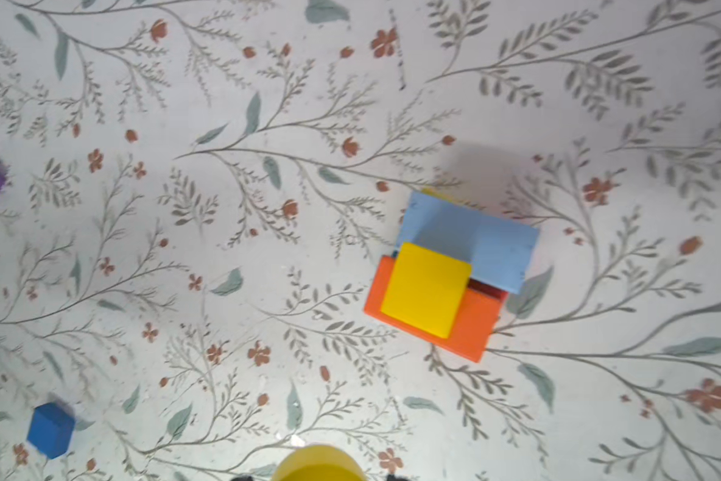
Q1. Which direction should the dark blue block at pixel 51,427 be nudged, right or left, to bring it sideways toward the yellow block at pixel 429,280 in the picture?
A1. right

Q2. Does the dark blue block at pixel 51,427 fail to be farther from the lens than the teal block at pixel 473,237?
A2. no

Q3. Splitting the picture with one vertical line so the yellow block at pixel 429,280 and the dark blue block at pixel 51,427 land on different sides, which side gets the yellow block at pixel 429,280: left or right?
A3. right

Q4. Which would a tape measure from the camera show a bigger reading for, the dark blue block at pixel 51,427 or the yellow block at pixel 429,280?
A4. the dark blue block

